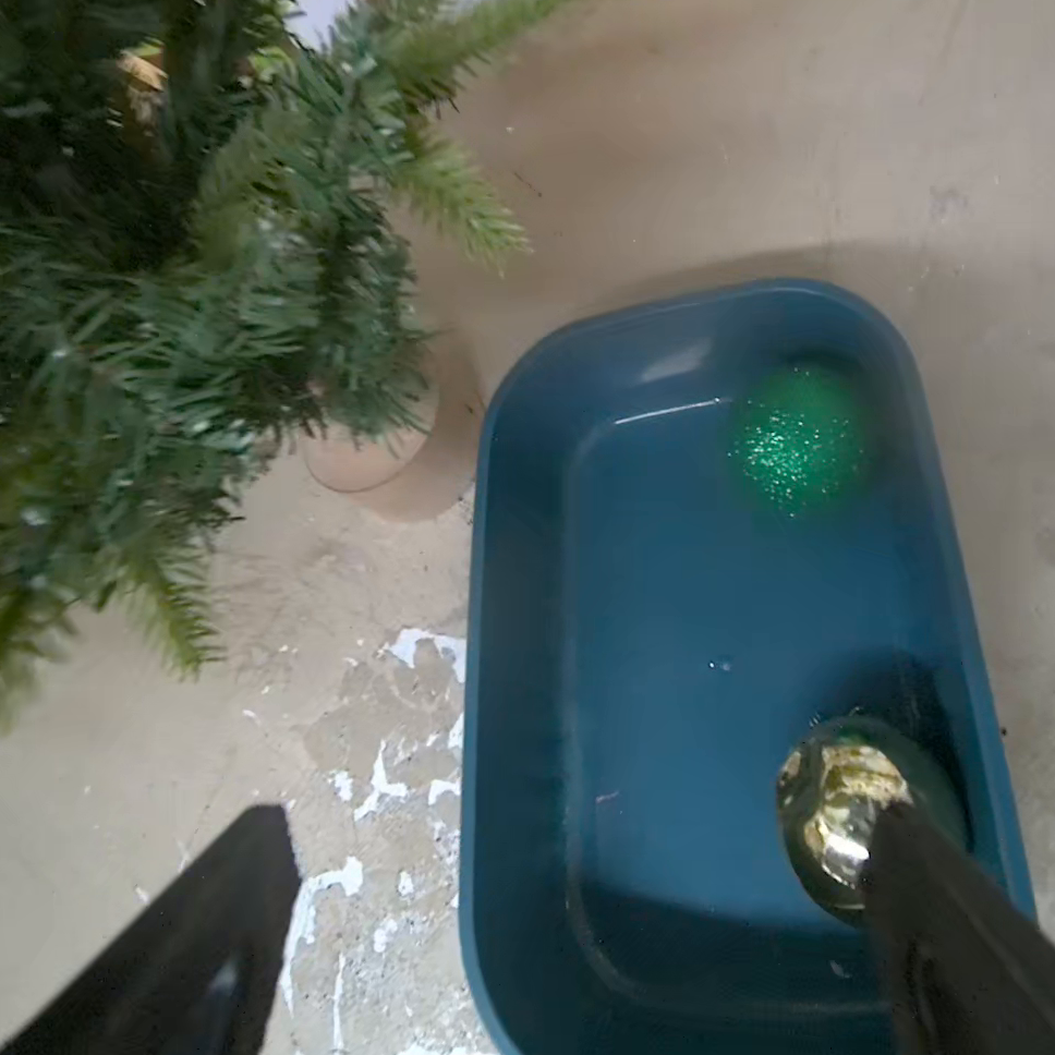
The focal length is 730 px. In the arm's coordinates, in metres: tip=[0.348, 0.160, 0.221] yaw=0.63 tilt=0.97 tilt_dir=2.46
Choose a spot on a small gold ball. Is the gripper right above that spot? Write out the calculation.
Small gold ball: at (835, 804)
Going straight down, the gripper lands at: (773, 836)
Offset right in the picture ≈ 0.025 m
Offset up in the picture ≈ 0.009 m
Picture right, in the arm's axes = (cos(yaw), sin(yaw)) = (cos(0.63), sin(0.63)) = (0.808, 0.589)
Picture up, in the arm's axes = (-sin(yaw), cos(yaw)) = (-0.589, 0.808)
Move = offset right × picture right + offset up × picture up = 0.025 × (0.808, 0.589) + 0.009 × (-0.589, 0.808) = (0.015, 0.022) m
Goal = tip + move = (0.348, 0.160) + (0.015, 0.022) = (0.363, 0.182) m
Length of the move = √(0.015² + 0.022²) = 0.027 m
Lined up (within 0.02 m)? 0.027 ≥ 0.02, so no
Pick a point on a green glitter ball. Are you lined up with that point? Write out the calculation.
Green glitter ball: at (797, 441)
Going straight down, the gripper lands at: (773, 836)
Offset right in the picture ≈ 0.027 m
Offset up in the picture ≈ 0.124 m
Picture right, in the arm's axes = (cos(yaw), sin(yaw)) = (cos(0.63), sin(0.63)) = (0.808, 0.589)
Picture up, in the arm's axes = (-sin(yaw), cos(yaw)) = (-0.589, 0.808)
Move = offset right × picture right + offset up × picture up = 0.027 × (0.808, 0.589) + 0.124 × (-0.589, 0.808) = (-0.051, 0.116) m
Goal = tip + move = (0.348, 0.160) + (-0.051, 0.116) = (0.297, 0.276) m
Length of the move = √((-0.051)² + 0.116²) = 0.127 m
Lined up (within 0.02 m)? 0.127 ≥ 0.02, so no
